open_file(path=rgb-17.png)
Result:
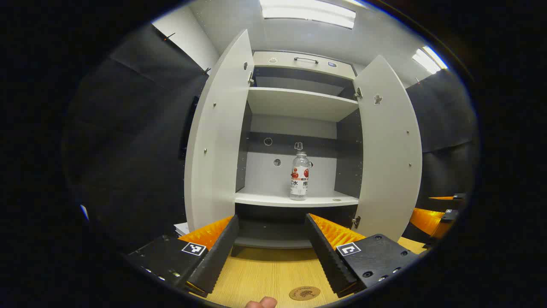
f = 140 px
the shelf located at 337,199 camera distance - 0.463 meters
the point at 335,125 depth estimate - 0.679 meters
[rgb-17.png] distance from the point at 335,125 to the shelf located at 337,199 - 0.444 meters
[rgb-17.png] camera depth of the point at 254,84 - 0.556 meters
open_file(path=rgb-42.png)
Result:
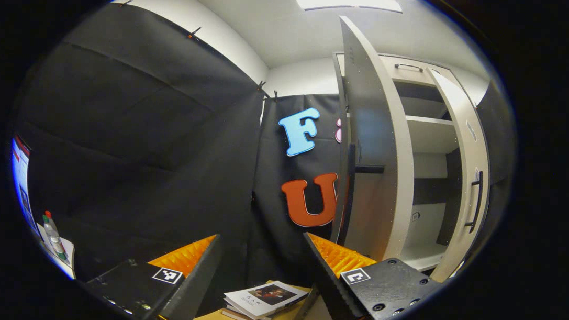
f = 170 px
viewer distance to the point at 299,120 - 1.070 meters
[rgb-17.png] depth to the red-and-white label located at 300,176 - 0.451 meters
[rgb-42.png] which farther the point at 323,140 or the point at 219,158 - the point at 323,140
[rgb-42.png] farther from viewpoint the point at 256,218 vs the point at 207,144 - the point at 256,218
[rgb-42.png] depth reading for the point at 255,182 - 1.034 meters
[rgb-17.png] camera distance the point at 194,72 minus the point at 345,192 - 0.231 meters
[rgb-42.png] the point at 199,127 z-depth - 0.651 meters
